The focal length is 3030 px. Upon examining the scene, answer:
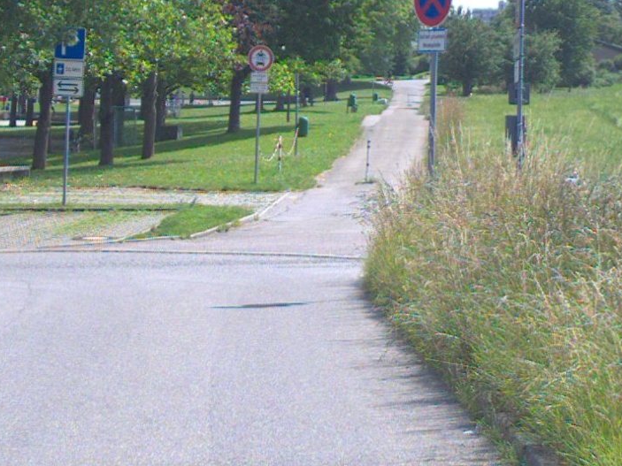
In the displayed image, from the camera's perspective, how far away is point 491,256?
20.4 meters

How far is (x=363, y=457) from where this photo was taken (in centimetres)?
1562

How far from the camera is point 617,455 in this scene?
1214 cm

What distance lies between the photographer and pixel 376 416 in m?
17.8

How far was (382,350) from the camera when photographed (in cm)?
2322

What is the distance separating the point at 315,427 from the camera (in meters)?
17.3

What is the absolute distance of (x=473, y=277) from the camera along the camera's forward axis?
20.6 m

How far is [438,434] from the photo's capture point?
16.7m

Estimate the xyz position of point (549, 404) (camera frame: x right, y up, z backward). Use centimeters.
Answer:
(120, -85, -1519)

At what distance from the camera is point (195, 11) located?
7279 cm
